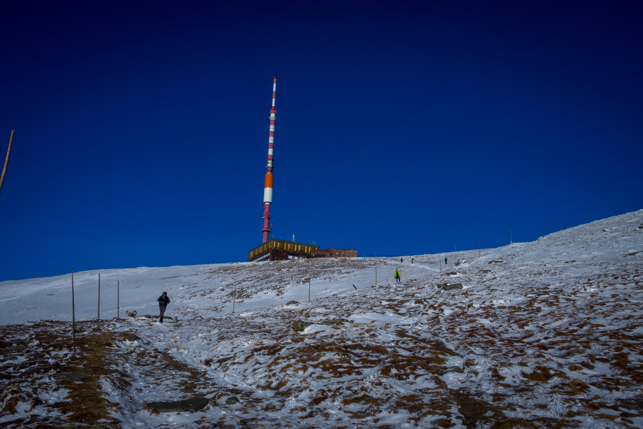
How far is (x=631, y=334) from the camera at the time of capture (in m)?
9.50

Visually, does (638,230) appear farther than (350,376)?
Yes

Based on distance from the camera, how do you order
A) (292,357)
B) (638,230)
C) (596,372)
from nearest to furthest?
(596,372) → (292,357) → (638,230)

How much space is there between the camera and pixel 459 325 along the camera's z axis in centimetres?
1334

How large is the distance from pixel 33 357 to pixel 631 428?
1488cm

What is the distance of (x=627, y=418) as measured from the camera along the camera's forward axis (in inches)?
218

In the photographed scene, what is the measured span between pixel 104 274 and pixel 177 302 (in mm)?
33593

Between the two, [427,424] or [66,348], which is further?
[66,348]

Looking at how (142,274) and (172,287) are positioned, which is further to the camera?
(142,274)

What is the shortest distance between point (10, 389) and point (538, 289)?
840 inches

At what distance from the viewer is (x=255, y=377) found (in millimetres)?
9477

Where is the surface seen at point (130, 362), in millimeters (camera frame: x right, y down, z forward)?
(-6401, 4965, 10656)

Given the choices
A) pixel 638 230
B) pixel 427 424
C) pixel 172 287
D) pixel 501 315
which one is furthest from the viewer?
pixel 172 287

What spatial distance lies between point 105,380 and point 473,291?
60.1 feet

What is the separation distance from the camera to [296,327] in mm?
13961

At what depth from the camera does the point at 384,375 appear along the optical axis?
29.0 feet

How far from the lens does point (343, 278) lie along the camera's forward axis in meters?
34.3

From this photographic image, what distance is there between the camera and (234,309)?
23.2 meters

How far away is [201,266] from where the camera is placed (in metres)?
64.1

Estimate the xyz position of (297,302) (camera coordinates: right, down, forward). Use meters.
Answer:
(-1.68, 6.19, 22.30)

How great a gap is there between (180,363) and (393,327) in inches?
338

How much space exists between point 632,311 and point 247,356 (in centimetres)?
1395

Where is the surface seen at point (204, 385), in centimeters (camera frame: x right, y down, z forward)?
(-325, 475, 884)
